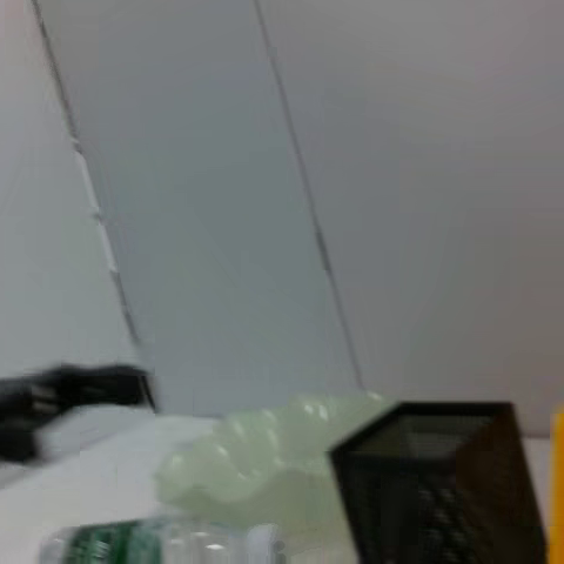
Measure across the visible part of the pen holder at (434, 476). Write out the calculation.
True size: about 9.6 cm
Opposite edges: (338, 483), (530, 483)
Size in the image = 530 - 338 = 192 px
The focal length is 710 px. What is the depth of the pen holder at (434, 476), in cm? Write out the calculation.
Distance from the camera = focal length * true size / size in the image = 710 * 9.6 / 192 = 35.5 cm
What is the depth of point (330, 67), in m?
0.66
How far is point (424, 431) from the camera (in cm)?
41.2
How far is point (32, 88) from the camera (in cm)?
99.3
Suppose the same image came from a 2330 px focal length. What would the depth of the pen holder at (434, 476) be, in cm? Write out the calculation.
Distance from the camera = focal length * true size / size in the image = 2330 * 9.6 / 192 = 116.5 cm
